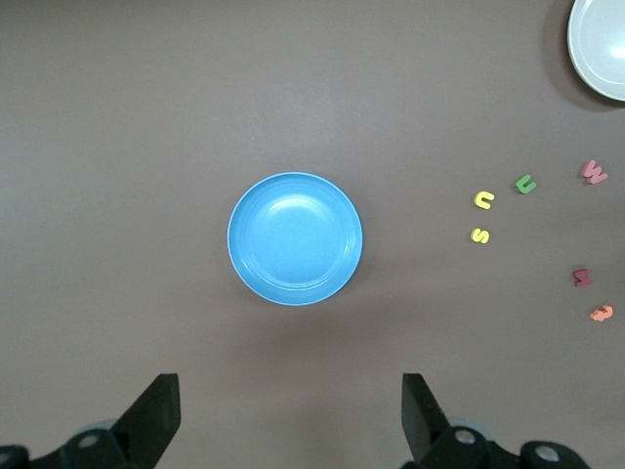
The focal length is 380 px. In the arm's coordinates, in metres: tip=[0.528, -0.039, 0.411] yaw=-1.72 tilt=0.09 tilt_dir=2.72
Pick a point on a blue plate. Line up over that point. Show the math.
Blue plate: at (294, 229)
Where the gripper would land: (315, 233)
Error right in the image ≈ -0.031 m
Error up in the image ≈ 0.006 m
Image right, in the arm's axes = (cos(yaw), sin(yaw)) = (cos(-1.72), sin(-1.72)) = (-0.149, -0.989)
Image up, in the arm's axes = (-sin(yaw), cos(yaw)) = (0.989, -0.149)
Move = error right × image right + error up × image up = -0.031 × (-0.149, -0.989) + 0.006 × (0.989, -0.149) = (0.011, 0.030) m
Target = tip + move = (0.528, -0.039) + (0.011, 0.030) = (0.539, -0.009) m
Length of the move = √(0.011² + 0.030²) = 0.032 m
Lined up before the move (within 0.02 m)? 0.032 ≥ 0.02, so no
